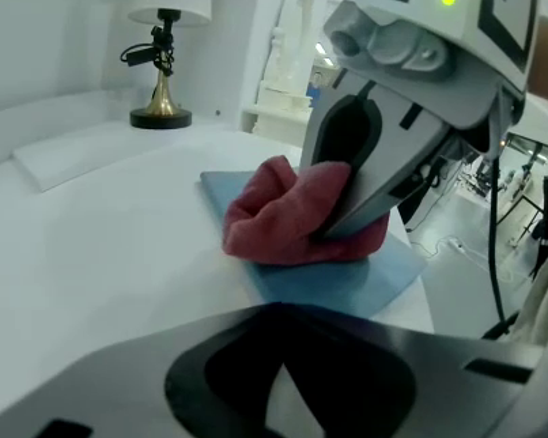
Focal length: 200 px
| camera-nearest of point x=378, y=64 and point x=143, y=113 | point x=378, y=64 |
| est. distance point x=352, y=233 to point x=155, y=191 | 7.6 in |
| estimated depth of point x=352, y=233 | 5.1 in |
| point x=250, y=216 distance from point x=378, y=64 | 4.1 in |
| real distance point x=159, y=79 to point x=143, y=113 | 3.0 in |
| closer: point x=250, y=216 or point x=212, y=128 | point x=250, y=216 |
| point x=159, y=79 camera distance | 12.6 in |
